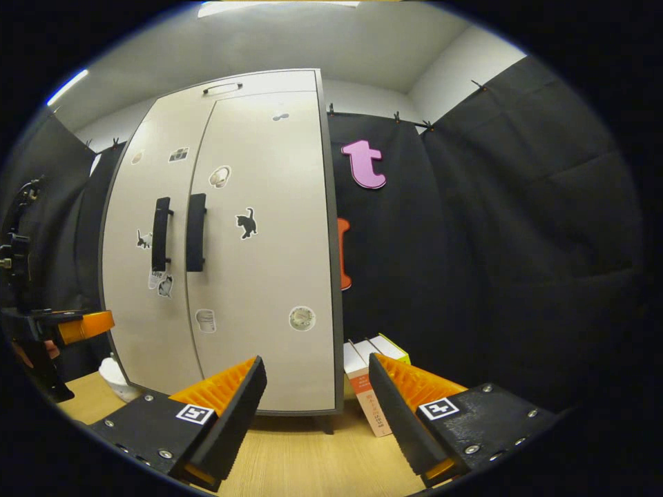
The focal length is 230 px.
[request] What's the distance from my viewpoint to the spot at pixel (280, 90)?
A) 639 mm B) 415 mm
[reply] B) 415 mm
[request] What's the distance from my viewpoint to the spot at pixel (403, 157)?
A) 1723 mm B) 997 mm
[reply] B) 997 mm
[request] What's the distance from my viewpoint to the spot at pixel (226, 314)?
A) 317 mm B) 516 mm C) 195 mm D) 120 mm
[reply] A) 317 mm
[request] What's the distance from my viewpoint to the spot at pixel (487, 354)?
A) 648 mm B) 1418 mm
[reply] A) 648 mm
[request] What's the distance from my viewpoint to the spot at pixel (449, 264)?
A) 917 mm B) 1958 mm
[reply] A) 917 mm
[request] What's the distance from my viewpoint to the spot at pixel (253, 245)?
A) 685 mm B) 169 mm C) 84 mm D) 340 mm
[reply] D) 340 mm
